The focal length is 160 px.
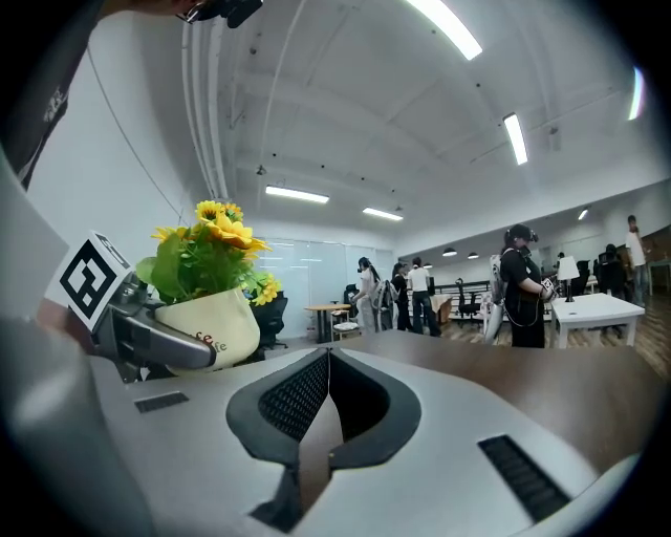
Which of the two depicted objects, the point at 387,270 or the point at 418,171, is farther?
the point at 387,270

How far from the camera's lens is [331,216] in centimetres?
412.7

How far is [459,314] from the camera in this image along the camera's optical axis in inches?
131.90

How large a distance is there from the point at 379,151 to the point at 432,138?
3.386ft

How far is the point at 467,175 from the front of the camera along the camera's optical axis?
2.875 m

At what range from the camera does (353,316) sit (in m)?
3.582

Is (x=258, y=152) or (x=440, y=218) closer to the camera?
(x=258, y=152)

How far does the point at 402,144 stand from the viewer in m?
2.351

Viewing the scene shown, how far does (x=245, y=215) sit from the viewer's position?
123.66 inches

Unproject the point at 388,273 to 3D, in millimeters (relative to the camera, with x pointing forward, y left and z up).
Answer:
(4851, -1709, -160)

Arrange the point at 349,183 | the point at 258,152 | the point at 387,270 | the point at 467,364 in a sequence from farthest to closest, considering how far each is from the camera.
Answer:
the point at 387,270 > the point at 349,183 > the point at 258,152 > the point at 467,364

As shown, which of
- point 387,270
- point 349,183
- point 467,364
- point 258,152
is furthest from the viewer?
point 387,270

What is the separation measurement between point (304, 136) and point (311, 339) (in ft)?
12.783

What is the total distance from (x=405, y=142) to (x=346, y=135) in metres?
1.081

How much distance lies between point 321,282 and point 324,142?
2951mm

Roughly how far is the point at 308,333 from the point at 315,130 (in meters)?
3.907

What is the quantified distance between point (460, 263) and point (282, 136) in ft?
17.947

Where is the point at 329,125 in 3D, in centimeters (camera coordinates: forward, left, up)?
(201.2, 7.1, 226.2)

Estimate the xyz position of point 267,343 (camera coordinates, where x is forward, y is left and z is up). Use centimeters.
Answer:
(183.3, 84.7, -96.3)

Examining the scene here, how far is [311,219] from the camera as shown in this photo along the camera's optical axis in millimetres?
3857

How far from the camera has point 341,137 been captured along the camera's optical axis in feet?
7.471

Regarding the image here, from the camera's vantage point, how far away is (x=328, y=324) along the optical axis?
332.9 cm

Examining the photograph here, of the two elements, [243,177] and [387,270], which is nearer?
[243,177]
